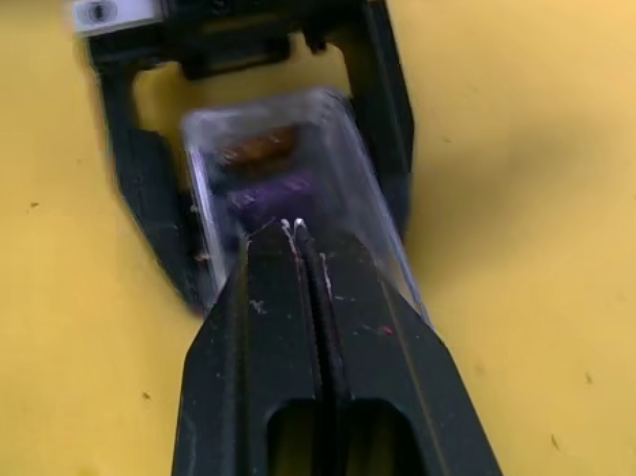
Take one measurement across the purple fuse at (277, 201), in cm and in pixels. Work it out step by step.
True size: about 2.2 cm
Endpoints: (235, 212), (314, 192)
Size in the image = sqrt((314 - 235)^2 + (212 - 192)^2) = 81 px
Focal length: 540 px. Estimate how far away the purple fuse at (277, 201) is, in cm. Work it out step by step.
Depth = focal length * true size / size in the image = 540 * 2.2 / 81 = 14.7 cm
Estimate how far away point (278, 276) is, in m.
0.072
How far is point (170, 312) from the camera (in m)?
0.146
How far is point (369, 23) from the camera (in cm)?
14.3
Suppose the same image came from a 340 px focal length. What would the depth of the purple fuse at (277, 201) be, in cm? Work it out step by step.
Depth = focal length * true size / size in the image = 340 * 2.2 / 81 = 9.2 cm
